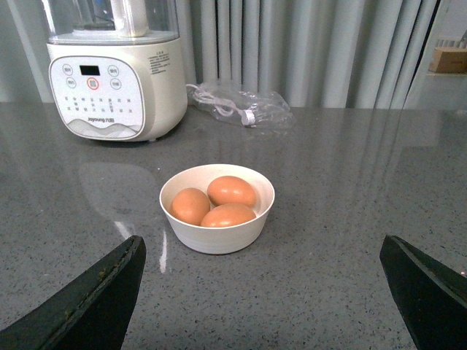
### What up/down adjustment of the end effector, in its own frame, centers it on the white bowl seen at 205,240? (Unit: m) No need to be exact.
down: 0.12 meters

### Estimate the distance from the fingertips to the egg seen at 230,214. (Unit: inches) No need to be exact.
about 7 inches

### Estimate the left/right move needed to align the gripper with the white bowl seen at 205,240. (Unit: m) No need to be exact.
left: 0.04 meters

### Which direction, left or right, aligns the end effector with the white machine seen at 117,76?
left

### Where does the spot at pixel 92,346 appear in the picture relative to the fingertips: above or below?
below

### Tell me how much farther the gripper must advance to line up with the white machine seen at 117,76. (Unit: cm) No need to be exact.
about 37 centimeters

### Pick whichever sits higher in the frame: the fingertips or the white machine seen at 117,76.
the white machine seen at 117,76

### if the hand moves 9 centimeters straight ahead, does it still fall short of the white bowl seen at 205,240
yes

